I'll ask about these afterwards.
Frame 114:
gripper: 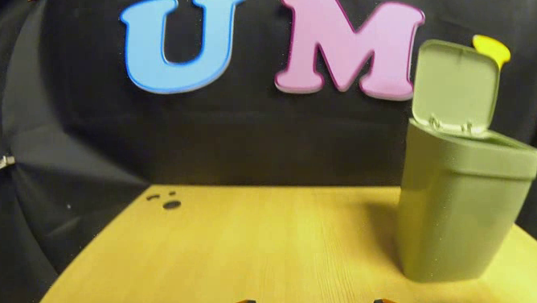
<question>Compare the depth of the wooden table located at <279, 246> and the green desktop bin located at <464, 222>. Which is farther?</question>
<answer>It's the wooden table.</answer>
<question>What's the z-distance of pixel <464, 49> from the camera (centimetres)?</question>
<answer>37.5 centimetres, roughly.</answer>
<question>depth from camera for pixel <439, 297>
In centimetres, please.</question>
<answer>28.6 centimetres.</answer>
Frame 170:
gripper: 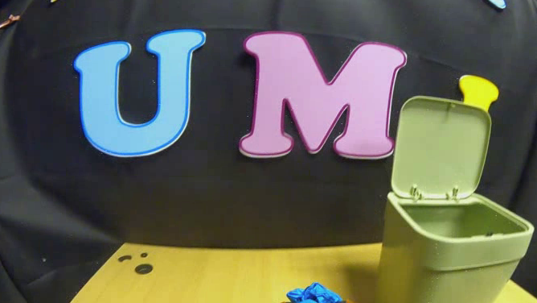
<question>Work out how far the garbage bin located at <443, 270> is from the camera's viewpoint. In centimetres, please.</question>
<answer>It's roughly 22.3 centimetres from the lens.</answer>
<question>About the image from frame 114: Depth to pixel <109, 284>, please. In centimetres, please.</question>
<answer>It's roughly 35.7 centimetres from the lens.</answer>
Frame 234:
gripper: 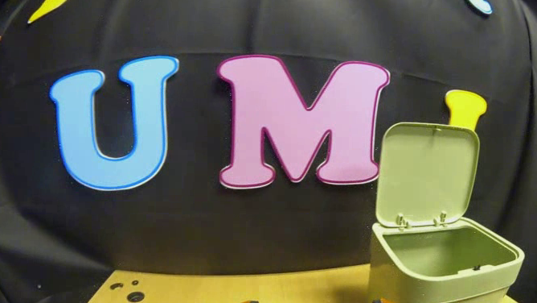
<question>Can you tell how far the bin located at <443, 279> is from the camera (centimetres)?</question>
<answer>Roughly 19.9 centimetres.</answer>
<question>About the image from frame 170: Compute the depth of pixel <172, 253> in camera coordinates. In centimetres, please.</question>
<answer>Roughly 66.2 centimetres from the viewpoint.</answer>
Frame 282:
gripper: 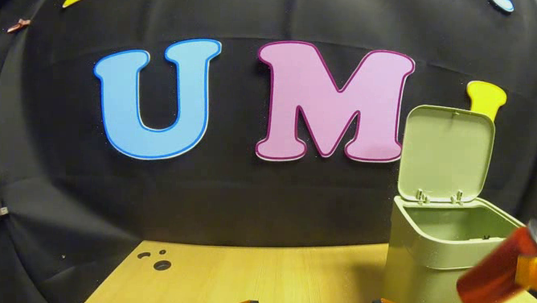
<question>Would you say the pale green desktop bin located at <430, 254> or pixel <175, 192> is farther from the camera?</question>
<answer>Pixel <175, 192>, it's more distant.</answer>
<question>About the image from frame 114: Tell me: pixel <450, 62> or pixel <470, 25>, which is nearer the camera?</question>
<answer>Pixel <450, 62>, I think.</answer>
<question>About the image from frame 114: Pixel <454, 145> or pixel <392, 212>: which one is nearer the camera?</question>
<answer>Pixel <454, 145> is nearer.</answer>
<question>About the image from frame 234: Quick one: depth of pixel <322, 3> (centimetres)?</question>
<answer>Maybe 48.7 centimetres.</answer>
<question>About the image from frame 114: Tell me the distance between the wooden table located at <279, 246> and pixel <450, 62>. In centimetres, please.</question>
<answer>Roughly 54.8 centimetres in a straight line.</answer>
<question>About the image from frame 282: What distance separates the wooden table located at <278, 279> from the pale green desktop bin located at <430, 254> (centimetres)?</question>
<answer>About 41.8 centimetres apart.</answer>
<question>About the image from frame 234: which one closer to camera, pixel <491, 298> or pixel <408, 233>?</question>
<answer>Pixel <491, 298> is the nearer one.</answer>
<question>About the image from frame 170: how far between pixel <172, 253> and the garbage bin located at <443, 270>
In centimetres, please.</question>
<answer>My estimate is 68.6 centimetres.</answer>
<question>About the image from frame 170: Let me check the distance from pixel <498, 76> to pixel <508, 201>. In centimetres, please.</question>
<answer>Around 52.4 centimetres.</answer>
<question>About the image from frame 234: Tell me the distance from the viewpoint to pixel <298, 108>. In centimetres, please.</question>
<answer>Looks like 51.1 centimetres.</answer>
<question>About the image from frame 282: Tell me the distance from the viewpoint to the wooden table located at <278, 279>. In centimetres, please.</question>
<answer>Close to 56.2 centimetres.</answer>
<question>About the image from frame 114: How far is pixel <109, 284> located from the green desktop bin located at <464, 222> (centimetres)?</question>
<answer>Best guess: 63.6 centimetres.</answer>
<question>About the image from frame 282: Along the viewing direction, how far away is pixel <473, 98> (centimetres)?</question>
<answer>Around 53.1 centimetres.</answer>
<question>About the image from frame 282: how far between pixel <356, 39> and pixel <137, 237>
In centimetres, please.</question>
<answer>88.3 centimetres or so.</answer>
